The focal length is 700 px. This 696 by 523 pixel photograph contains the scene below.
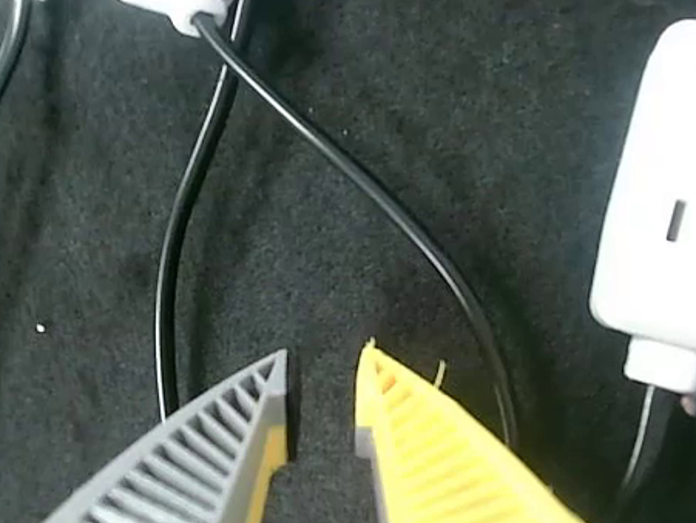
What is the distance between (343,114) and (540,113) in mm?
40

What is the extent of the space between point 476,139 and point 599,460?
6.6 cm

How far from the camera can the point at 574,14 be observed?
0.441 feet

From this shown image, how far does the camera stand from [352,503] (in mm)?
148

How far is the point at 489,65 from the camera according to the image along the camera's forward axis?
139mm

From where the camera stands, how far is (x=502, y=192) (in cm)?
13.9

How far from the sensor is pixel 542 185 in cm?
13.6

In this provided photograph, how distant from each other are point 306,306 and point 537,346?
0.048 meters

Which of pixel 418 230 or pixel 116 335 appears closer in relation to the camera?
pixel 418 230

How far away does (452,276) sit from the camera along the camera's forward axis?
137mm

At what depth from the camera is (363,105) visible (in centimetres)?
14.7

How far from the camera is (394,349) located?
0.145m

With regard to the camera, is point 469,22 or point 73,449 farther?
point 73,449

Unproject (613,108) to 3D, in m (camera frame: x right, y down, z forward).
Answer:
(0.049, -0.028, 0.132)

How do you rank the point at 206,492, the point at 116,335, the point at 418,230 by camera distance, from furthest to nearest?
the point at 116,335, the point at 418,230, the point at 206,492

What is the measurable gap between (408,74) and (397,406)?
0.069 m

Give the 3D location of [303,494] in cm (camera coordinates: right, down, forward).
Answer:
(-1.0, 5.0, 15.2)

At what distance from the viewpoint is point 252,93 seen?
0.155 metres

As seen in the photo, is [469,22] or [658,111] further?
[469,22]

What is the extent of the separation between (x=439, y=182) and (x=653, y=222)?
1.74 inches

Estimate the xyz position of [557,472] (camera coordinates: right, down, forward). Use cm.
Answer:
(4.0, 4.0, 13.6)

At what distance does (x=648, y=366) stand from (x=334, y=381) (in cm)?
6.2

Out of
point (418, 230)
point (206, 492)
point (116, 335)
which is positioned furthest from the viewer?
point (116, 335)
